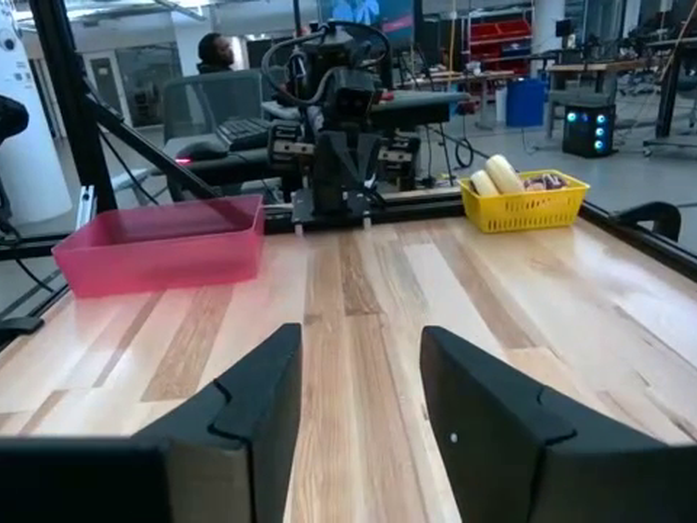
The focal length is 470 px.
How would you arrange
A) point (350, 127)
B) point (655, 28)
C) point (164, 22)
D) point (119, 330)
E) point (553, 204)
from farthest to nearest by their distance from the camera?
point (655, 28) → point (164, 22) → point (553, 204) → point (350, 127) → point (119, 330)

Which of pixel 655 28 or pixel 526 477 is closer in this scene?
pixel 526 477

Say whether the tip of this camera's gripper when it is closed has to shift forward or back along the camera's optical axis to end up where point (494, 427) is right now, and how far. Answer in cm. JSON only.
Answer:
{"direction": "back", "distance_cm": 3.7}

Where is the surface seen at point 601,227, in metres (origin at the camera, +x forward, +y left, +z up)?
(0.667, -0.346, 0.047)

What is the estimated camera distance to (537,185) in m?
0.705

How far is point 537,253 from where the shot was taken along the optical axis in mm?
607

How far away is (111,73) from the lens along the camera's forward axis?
352.8 centimetres

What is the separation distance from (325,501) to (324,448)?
1.72 inches

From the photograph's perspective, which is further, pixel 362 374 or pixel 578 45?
pixel 578 45

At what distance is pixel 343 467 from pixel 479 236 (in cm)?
44.9

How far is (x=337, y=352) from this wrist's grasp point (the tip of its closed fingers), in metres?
0.327

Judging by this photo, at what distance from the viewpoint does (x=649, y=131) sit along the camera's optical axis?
15.330ft

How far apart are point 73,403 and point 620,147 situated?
16.492 feet

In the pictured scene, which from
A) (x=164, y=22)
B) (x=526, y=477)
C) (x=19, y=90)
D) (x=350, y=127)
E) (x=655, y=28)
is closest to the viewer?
(x=526, y=477)

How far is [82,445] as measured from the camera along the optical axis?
0.034m

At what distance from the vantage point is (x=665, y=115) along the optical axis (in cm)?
419.8

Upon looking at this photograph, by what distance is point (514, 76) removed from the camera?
4.324 metres

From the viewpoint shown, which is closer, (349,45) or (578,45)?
(349,45)

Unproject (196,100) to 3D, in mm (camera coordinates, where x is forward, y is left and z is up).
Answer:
(1990, 651, 687)

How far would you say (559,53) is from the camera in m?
4.277

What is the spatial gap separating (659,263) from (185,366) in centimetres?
52.6

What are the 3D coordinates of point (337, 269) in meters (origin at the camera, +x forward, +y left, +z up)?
(0.605, 0.015, -0.010)

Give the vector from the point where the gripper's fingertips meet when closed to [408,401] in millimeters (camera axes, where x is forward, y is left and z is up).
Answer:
(253, -41, -87)

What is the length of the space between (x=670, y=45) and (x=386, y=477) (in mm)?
4885

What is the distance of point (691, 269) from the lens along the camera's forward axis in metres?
0.518

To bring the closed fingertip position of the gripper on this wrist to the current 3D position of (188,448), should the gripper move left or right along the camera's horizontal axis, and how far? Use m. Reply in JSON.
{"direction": "left", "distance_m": 0.017}

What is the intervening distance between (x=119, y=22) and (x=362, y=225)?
3.658 metres
